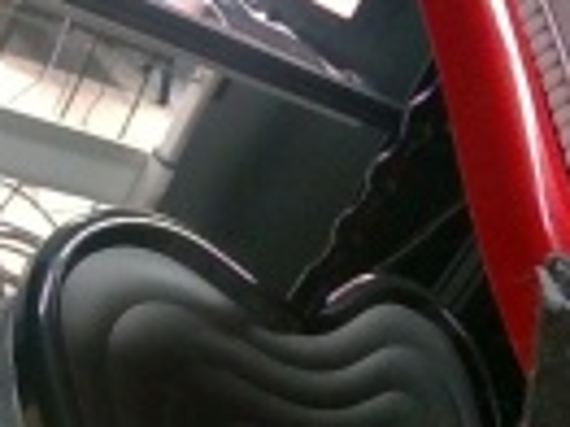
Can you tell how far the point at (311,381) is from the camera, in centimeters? about 42.1 centimeters
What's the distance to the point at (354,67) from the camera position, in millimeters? about 2021 millimeters
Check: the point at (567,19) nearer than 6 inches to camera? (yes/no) no
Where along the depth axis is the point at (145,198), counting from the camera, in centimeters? about 204.3 centimeters
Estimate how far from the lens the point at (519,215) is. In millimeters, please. about 197 millimeters
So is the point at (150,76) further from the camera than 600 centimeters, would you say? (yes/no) no
